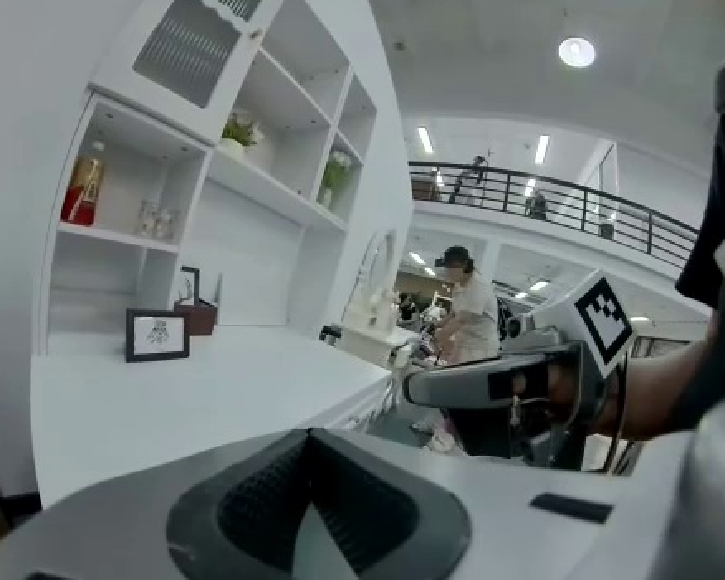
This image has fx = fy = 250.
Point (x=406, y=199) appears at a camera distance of 2470 millimeters.
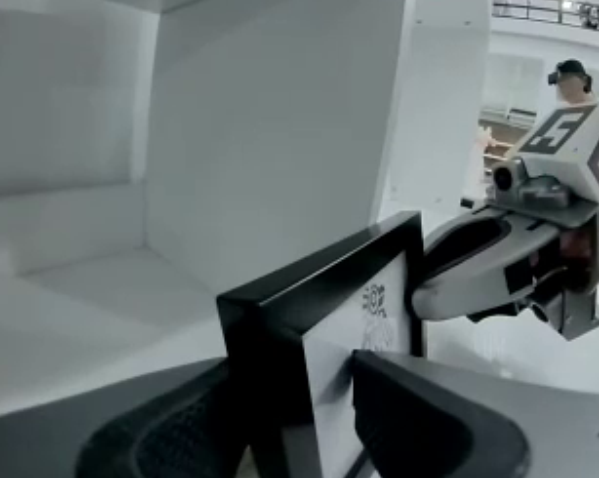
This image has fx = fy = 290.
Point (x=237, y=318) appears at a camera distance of 86 millimeters.
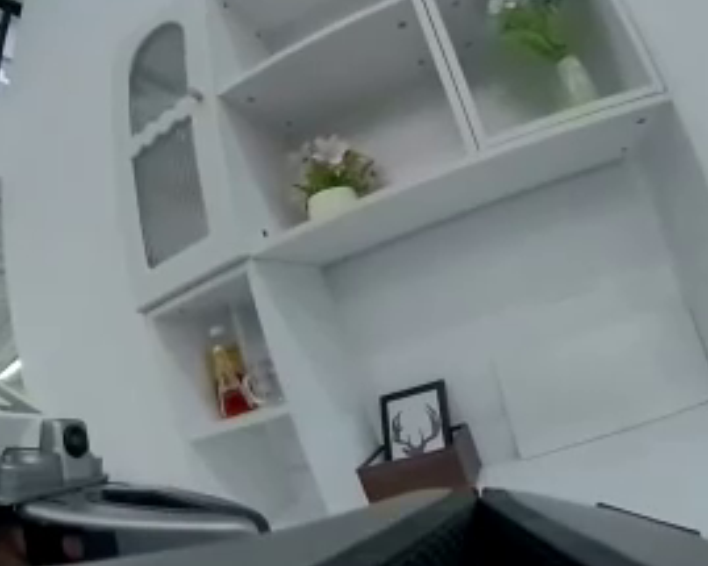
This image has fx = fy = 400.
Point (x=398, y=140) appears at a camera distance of 835 millimeters.
